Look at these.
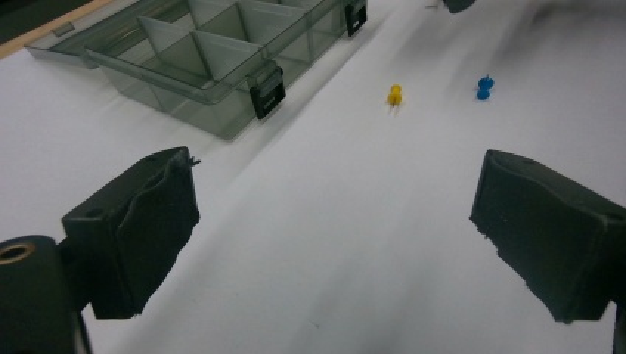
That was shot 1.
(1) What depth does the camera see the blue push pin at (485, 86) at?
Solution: 20.7 centimetres.
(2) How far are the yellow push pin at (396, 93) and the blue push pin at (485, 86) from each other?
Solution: 5.7 centimetres.
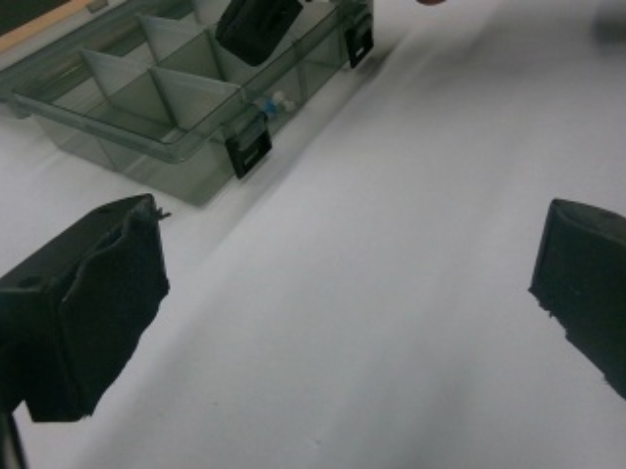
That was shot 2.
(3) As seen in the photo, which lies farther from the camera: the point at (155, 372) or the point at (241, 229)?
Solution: The point at (241, 229).
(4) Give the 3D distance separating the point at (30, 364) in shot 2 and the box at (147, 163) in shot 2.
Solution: 15.6 centimetres.
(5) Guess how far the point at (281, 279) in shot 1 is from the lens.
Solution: 14.6 centimetres.
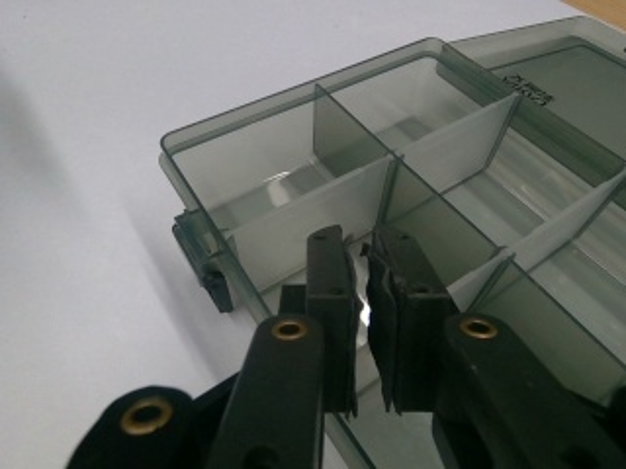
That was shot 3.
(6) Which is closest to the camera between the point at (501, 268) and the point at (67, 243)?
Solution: The point at (501, 268).
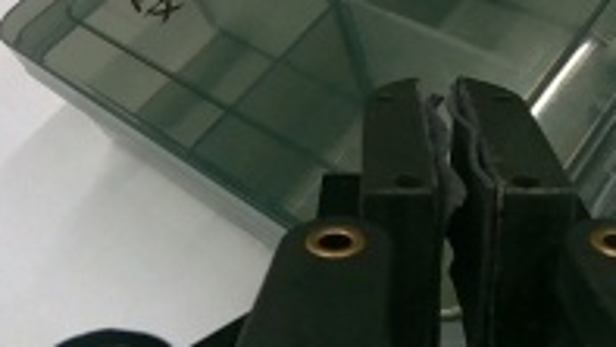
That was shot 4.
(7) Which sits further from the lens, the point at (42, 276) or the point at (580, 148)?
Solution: The point at (42, 276).
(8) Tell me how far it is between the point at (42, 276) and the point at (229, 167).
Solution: 8.3 centimetres.
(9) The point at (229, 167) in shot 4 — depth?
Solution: 13.2 centimetres.
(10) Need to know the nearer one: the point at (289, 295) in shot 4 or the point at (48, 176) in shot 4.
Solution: The point at (289, 295) in shot 4.
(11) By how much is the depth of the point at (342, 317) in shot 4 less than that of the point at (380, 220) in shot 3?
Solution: 10.3 centimetres.
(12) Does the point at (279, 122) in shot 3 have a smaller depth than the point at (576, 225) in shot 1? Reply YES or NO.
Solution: NO.
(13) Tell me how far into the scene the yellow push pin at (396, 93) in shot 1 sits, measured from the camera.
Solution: 21.3 centimetres.
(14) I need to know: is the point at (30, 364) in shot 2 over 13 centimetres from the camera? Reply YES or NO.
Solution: NO.
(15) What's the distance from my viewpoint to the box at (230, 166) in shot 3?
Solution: 17.0 centimetres.
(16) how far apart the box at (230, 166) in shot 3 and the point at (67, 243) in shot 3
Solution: 7.2 centimetres.
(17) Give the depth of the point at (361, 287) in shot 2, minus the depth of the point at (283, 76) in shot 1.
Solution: -3.0 centimetres.
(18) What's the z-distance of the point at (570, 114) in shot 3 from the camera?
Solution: 22.0 centimetres.
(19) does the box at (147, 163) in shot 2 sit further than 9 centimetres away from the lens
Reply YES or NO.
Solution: YES.
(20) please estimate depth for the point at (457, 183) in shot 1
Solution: 17.0 centimetres.
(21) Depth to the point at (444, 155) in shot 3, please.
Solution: 16.4 centimetres.
